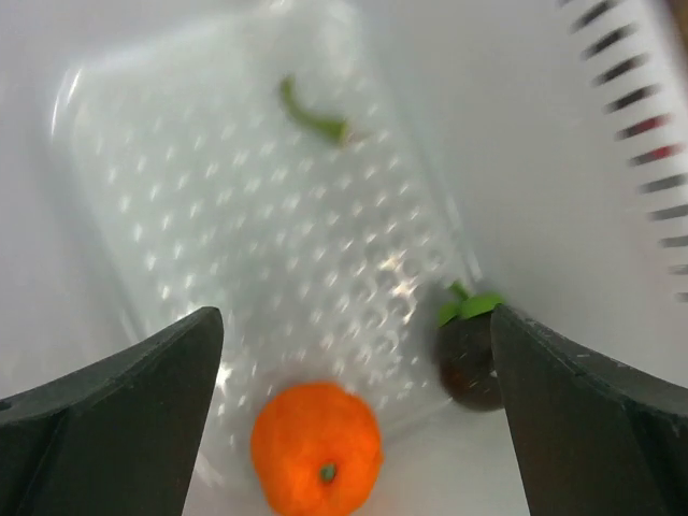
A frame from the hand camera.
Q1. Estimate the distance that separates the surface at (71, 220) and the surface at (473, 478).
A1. About 29.4 cm.

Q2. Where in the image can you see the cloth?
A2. I can't find the cloth in this picture.

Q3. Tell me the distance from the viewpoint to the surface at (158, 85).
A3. About 28.4 cm.

